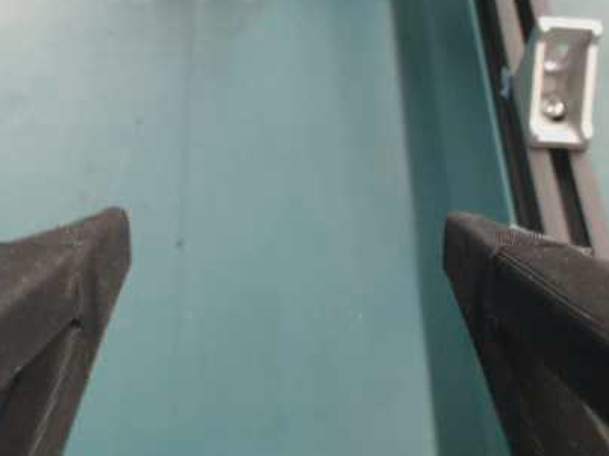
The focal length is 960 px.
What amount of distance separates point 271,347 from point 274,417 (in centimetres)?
2.2

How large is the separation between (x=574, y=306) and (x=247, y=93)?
0.778ft

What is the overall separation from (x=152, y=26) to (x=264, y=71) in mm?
47

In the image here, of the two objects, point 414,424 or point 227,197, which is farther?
point 227,197

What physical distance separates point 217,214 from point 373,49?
0.101 metres

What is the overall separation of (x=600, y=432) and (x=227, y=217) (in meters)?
0.185

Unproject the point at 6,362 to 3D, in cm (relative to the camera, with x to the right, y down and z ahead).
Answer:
(-3.4, 1.6, 11.1)

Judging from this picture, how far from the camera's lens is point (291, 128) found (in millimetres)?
332

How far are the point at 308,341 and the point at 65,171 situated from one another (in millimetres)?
96

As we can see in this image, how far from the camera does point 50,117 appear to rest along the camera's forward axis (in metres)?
0.320

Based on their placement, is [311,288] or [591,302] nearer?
[591,302]

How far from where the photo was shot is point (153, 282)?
0.285m

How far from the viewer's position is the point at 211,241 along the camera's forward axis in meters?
0.298

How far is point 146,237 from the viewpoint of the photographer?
11.64 inches

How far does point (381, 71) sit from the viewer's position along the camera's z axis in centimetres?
35.5

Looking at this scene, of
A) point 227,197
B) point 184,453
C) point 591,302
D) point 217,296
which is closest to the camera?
point 591,302

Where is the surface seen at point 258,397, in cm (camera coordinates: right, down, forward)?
(-1.3, 4.7, 26.7)

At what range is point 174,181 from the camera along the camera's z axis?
0.311m

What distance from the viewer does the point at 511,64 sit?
12.28 inches

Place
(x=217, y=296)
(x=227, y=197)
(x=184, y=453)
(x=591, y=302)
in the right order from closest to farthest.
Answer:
(x=591, y=302)
(x=184, y=453)
(x=217, y=296)
(x=227, y=197)

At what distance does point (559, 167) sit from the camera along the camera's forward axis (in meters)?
0.292

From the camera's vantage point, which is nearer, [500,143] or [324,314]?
[324,314]

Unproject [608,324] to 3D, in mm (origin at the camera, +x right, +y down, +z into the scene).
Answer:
(33, 11, 108)
